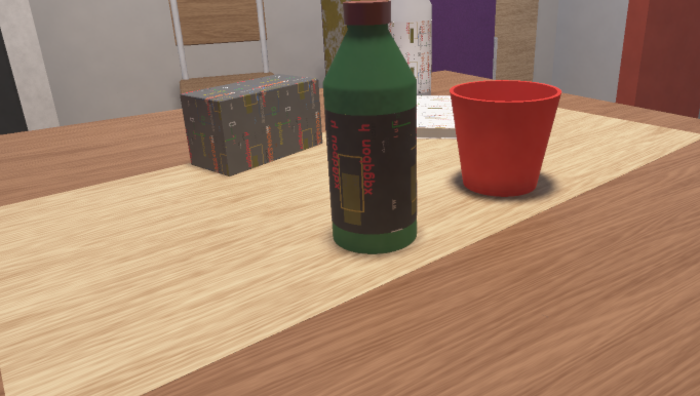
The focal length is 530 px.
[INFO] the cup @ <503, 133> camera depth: 0.41 meters
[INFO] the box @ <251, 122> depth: 0.52 meters
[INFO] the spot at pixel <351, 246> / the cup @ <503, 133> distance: 0.15 meters
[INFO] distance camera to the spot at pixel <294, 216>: 0.42 meters
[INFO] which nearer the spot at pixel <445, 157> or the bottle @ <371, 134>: The bottle @ <371, 134>
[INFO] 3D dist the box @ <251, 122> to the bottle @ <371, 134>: 0.22 meters
